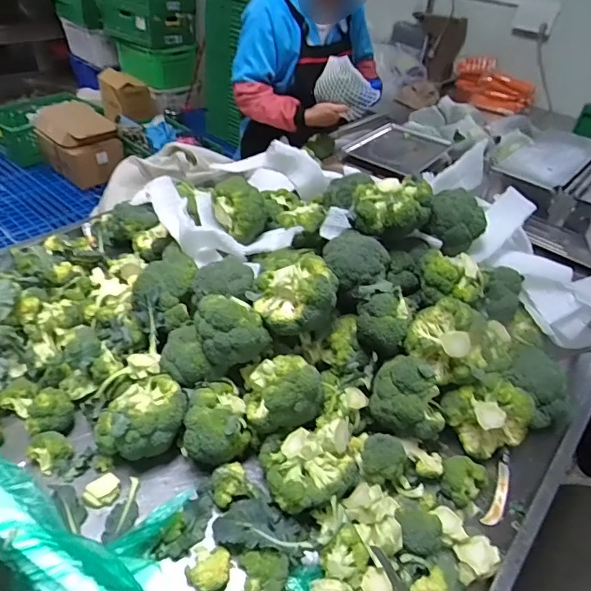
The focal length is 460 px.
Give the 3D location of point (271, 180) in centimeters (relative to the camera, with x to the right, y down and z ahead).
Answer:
(-7.3, -35.3, 142.2)

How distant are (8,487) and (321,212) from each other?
71.2cm

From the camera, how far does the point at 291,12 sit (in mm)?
1442

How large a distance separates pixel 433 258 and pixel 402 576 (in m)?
0.490

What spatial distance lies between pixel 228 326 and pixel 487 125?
185.9 centimetres

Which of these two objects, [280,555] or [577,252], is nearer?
[280,555]

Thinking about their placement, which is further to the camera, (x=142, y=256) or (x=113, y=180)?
(x=113, y=180)

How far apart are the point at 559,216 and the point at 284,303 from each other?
98.4cm

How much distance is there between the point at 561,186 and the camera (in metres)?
1.270

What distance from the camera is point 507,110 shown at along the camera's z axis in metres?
2.399

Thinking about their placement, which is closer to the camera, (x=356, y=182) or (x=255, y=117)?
(x=356, y=182)

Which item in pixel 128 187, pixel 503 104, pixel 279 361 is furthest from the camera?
pixel 503 104

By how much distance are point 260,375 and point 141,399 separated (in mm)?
186

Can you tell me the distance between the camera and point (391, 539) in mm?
615

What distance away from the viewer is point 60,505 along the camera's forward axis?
25.41 inches

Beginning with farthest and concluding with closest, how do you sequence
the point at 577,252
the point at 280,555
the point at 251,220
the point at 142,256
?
1. the point at 577,252
2. the point at 142,256
3. the point at 251,220
4. the point at 280,555

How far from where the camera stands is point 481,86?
2522 millimetres

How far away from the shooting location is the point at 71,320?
85.4 cm

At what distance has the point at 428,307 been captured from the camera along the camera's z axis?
789 mm

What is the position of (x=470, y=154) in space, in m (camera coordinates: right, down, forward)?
(0.368, -0.296, 0.974)

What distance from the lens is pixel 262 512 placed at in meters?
0.633

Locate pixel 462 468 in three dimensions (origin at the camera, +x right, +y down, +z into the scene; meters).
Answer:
(0.257, 0.266, 0.713)

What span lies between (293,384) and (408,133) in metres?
1.300
